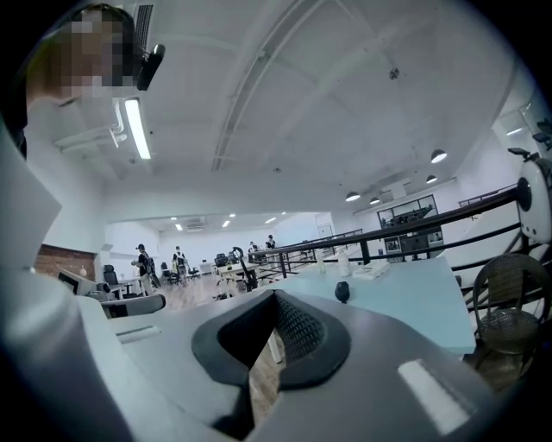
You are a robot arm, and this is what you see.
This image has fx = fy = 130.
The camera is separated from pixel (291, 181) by 460 centimeters.
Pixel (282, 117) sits 232 centimeters from the camera.
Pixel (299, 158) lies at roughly 379 centimeters from the camera.
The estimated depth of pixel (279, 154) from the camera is 348 centimeters.
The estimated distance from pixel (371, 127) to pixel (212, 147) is 413 centimeters.
